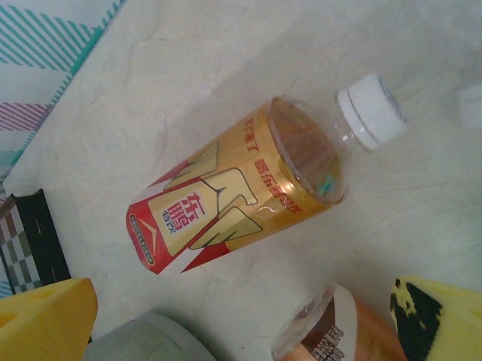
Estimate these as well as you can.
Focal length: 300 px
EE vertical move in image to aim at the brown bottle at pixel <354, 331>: Down
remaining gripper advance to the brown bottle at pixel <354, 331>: 2.6cm
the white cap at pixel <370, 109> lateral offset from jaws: 5.3cm to the right
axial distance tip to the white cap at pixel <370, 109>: 5.4cm
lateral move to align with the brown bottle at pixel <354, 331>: 5.4cm to the right
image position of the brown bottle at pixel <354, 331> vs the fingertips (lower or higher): Lower
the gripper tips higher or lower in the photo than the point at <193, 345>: Higher
